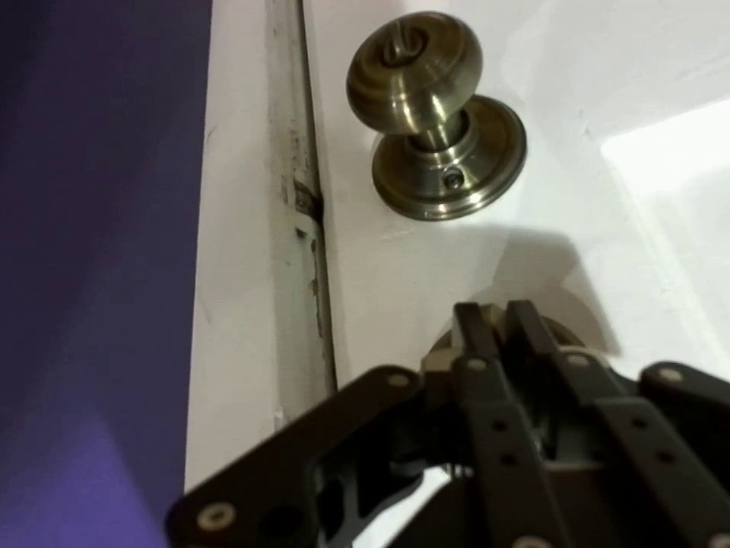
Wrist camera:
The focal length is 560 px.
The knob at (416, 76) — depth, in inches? I'd say 7.6in.
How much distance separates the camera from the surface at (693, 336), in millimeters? I'd estimate 176mm.
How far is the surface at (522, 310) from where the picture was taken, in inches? The camera is 6.2in from the surface at (522, 310).
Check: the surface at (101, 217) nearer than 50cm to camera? Yep
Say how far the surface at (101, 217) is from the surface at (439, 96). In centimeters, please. Around 21.0cm, point to point.
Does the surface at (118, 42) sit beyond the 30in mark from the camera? Nope
